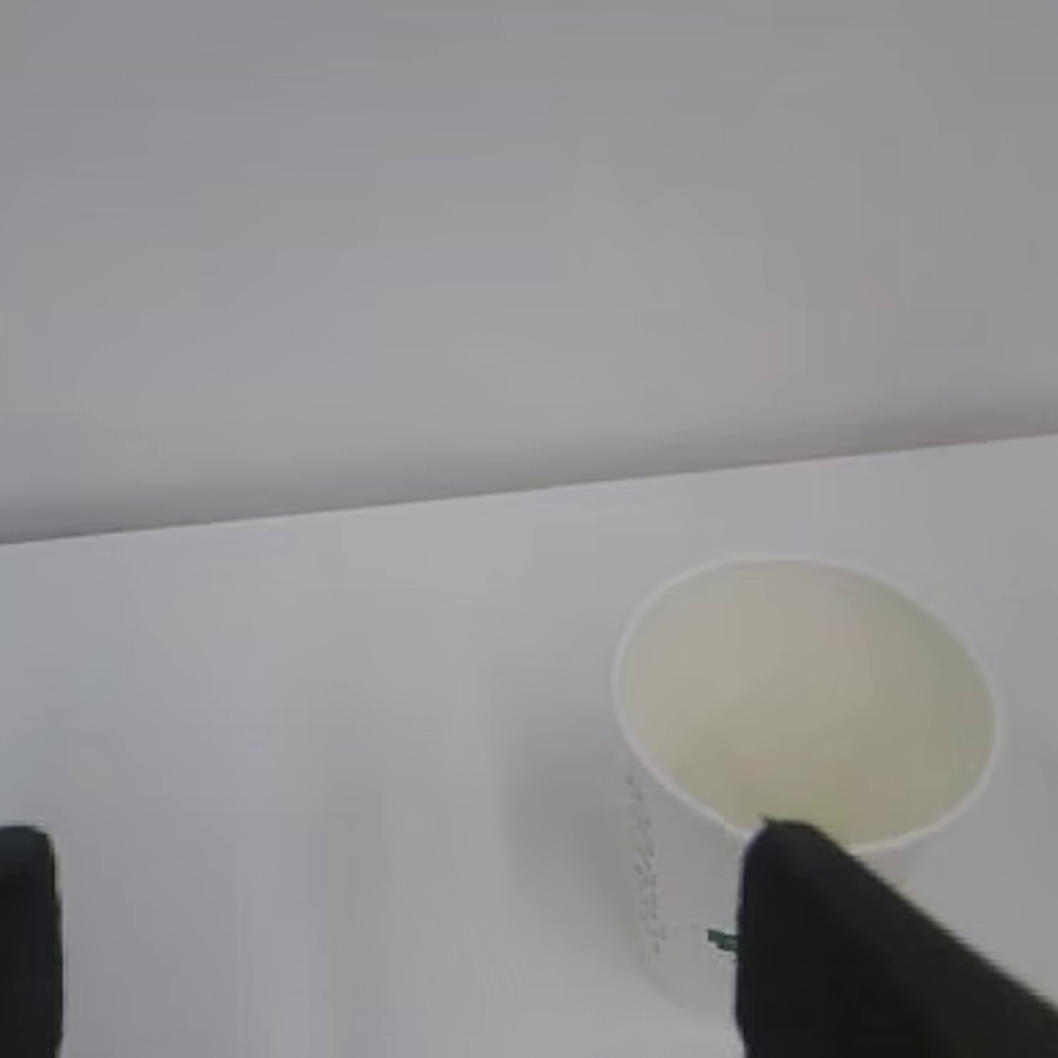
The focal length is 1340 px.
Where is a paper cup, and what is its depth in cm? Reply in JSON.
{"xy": [785, 690], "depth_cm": 37.1}
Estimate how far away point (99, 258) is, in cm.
47.7
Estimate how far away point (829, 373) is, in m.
0.541
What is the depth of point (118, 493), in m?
0.558
